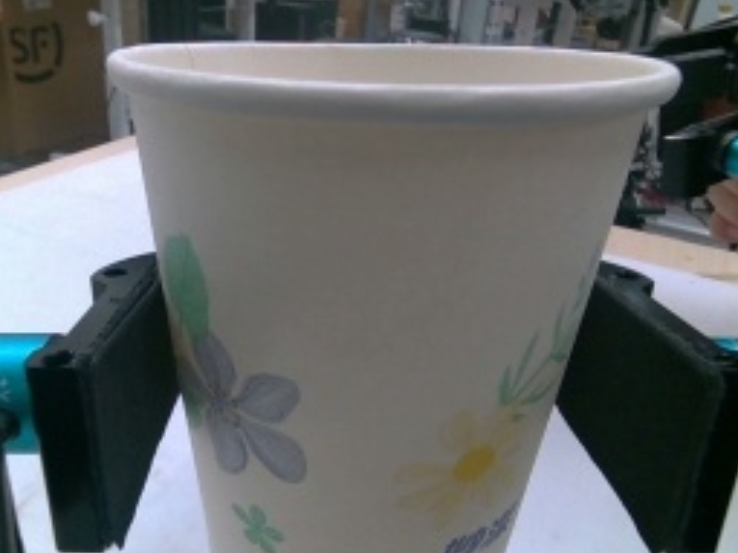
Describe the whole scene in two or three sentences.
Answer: A white paper cup decorated with pale flowers and green leaves sits upright between two black gripper jaws. Beneath it is a white work surface, and a cardboard box with "SF" printed on it is in the background at the upper left. The rest of the background is cluttered with blurry equipment, and part of a hand shows at the right edge.
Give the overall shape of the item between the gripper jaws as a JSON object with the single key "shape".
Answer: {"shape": "tapered cylinder, wider at the top"}
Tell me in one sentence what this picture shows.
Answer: The picture shows a flower-patterned white paper cup between the black jaws of a gripper, above a white surface in a cluttered workspace.
Camera-to-upright flowered paper cup located at (x=389, y=322) range, in millimetres? Format: JSON
Answer: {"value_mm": 67}
